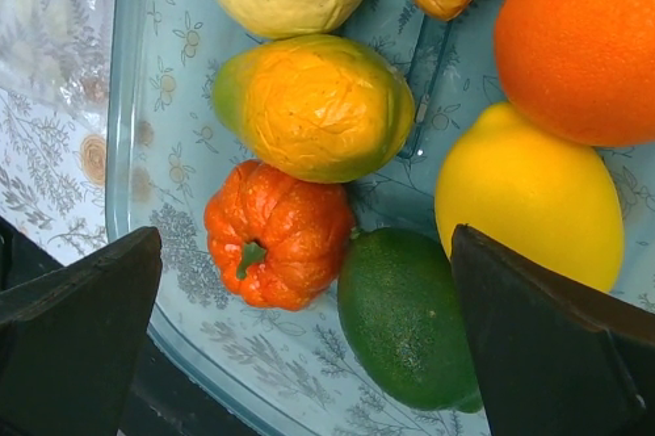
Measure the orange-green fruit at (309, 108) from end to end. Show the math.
Physical span ≈ 6.5 cm
Endpoints: (262, 159), (369, 47)
Span in pixels = √((369 − 262)² + (159 − 47)²) = 155 px
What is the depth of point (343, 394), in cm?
31.8
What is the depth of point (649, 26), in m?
0.14
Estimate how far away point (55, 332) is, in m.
0.09
